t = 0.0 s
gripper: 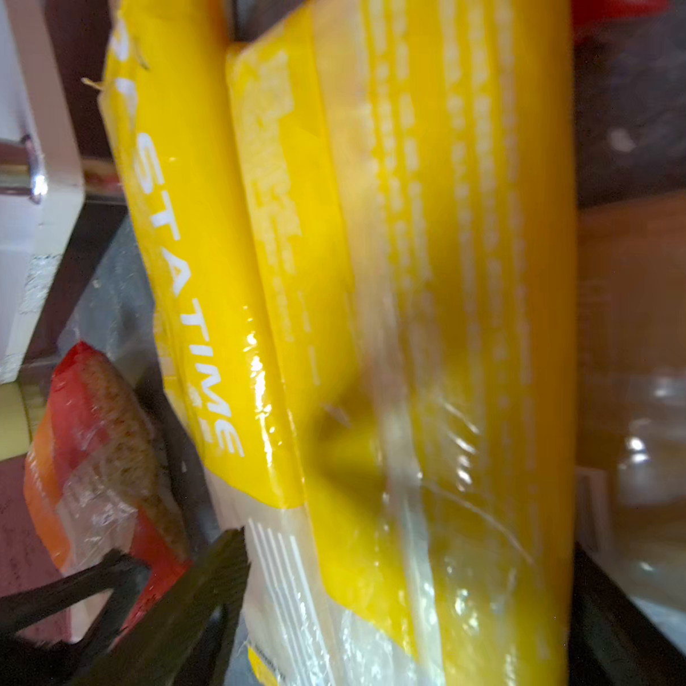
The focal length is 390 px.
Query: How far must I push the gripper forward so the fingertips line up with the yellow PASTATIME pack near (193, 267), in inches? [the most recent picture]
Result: 2
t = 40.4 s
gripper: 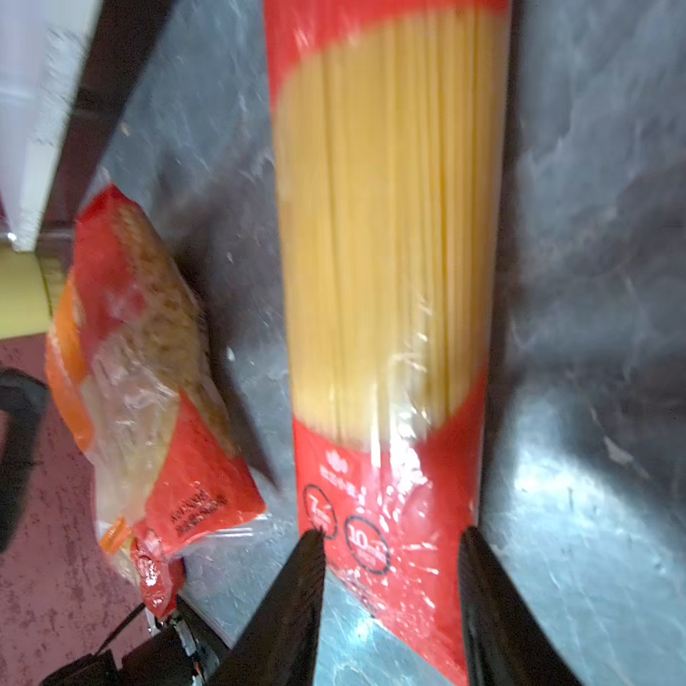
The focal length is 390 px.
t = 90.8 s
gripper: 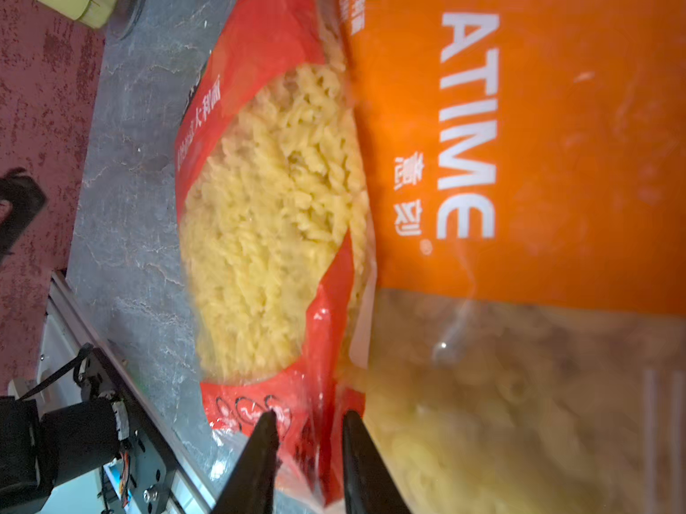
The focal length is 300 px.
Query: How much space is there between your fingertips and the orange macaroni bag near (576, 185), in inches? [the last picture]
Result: 4
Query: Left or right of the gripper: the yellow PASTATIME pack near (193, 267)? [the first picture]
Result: left
